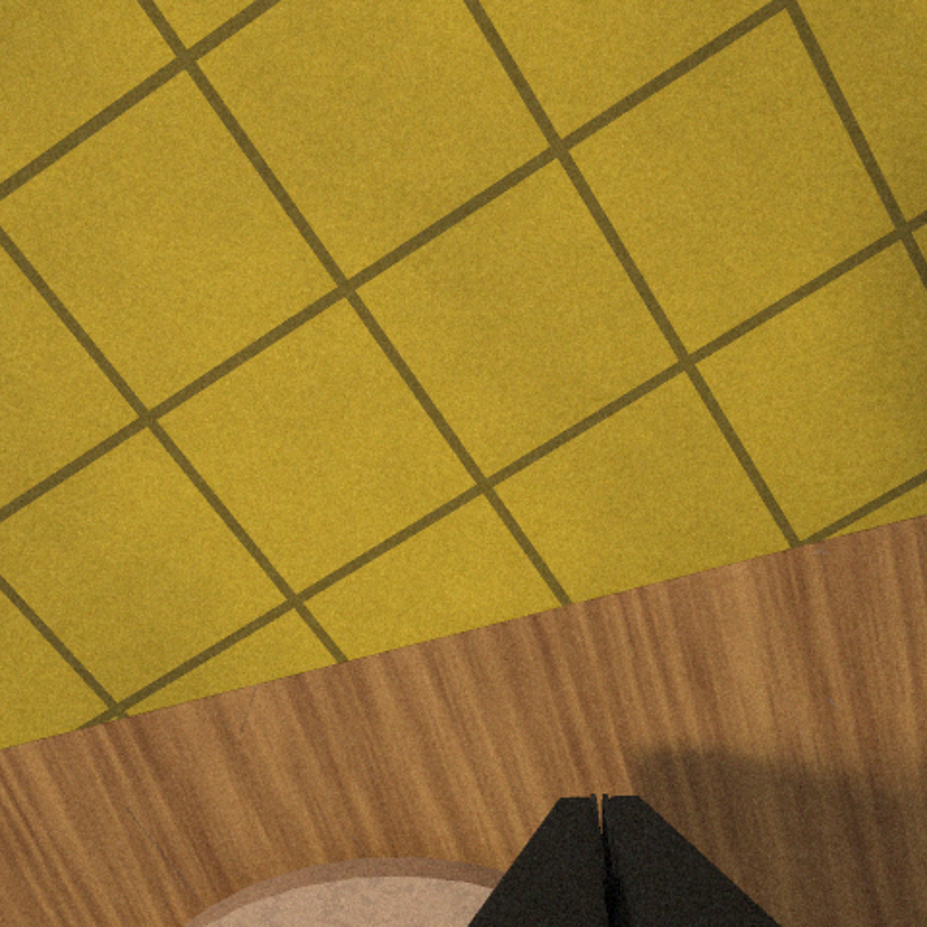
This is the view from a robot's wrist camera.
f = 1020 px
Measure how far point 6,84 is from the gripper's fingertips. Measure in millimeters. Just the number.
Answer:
109
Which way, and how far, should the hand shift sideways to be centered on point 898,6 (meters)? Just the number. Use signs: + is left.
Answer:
-0.033
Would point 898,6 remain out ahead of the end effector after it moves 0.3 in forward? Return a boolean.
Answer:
True
